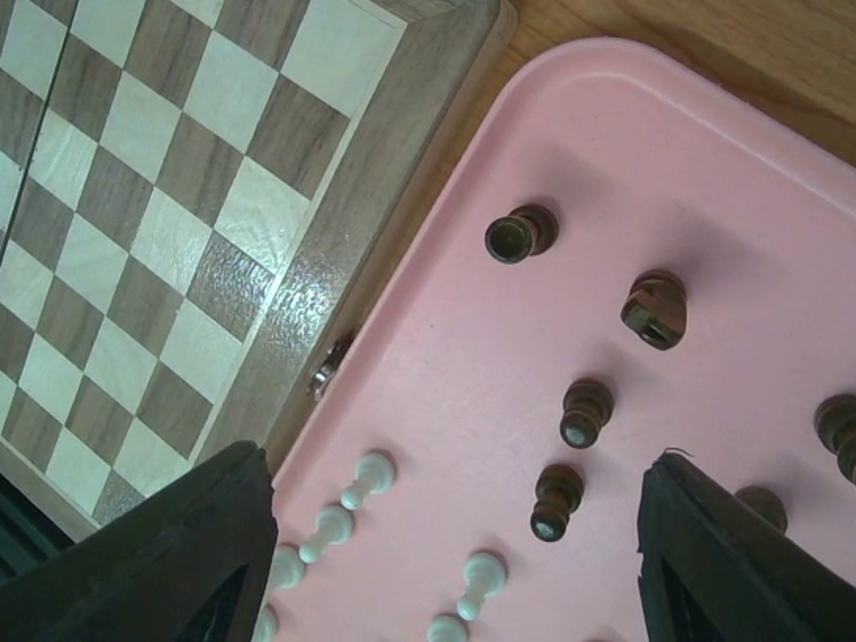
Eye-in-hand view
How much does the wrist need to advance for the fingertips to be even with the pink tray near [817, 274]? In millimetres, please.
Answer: 86 millimetres
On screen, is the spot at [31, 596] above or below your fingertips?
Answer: below
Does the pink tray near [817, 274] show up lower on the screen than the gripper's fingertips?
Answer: no
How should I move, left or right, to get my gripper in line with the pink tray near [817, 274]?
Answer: right
